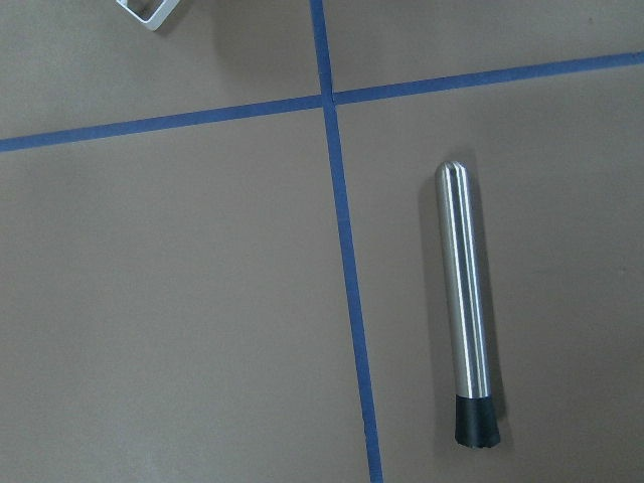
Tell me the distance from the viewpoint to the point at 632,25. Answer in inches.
Maybe 13.8 in.
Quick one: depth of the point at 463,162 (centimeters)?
Somewhere near 35.8 cm.
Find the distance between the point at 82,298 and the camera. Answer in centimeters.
Looks like 37.2 cm.
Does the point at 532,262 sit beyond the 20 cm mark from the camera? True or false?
True.
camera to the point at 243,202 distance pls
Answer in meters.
It's 0.365 m away.
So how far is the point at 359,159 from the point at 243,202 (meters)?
Roughly 0.097 m in a straight line.
